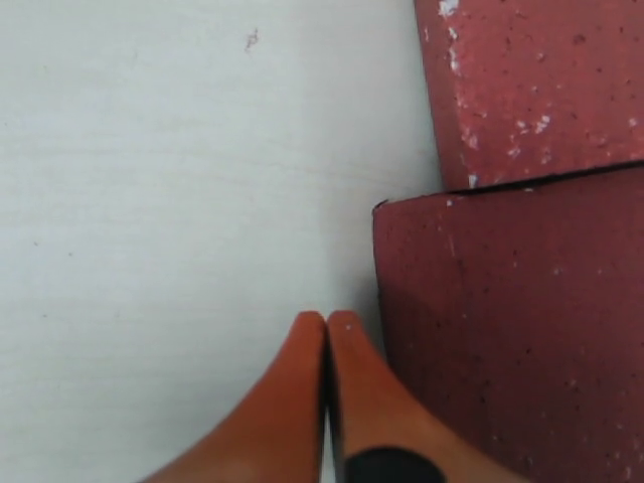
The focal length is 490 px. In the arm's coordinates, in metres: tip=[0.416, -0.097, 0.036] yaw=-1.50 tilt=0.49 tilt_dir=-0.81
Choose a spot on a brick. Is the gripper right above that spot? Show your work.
Brick: pixel (535, 83)
Where the gripper would land: (271, 309)
Gap right in the picture: about 0.055 m
Gap up in the picture: about 0.066 m
Picture right, in the arm's axes = (cos(yaw), sin(yaw)) = (cos(-1.50), sin(-1.50)) = (0.071, -0.997)
Picture up, in the arm's axes = (-sin(yaw), cos(yaw)) = (0.997, 0.071)
Move = gap right * picture right + gap up * picture up = 0.055 * (0.071, -0.997) + 0.066 * (0.997, 0.071) = (0.070, -0.050) m
Target = tip + move = (0.416, -0.097) + (0.070, -0.050) = (0.486, -0.147) m
Distance to move = sqrt(0.070^2 + (-0.050)^2) = 0.086 m
Lined up (within 0.02 m)? 0.086 >= 0.02, so no
